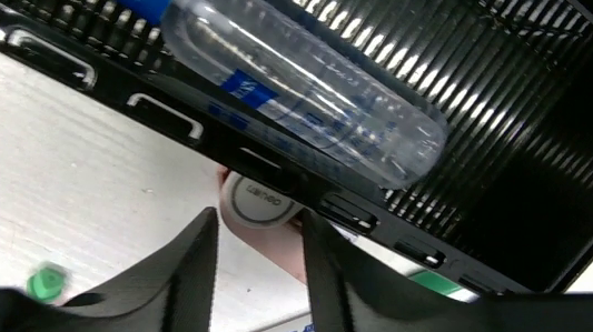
<question>Give me the fingertip distance to the green-capped marker @ column 46, row 284. Measure in centimeters. Leave out the unit.</question>
<answer>8.6</answer>
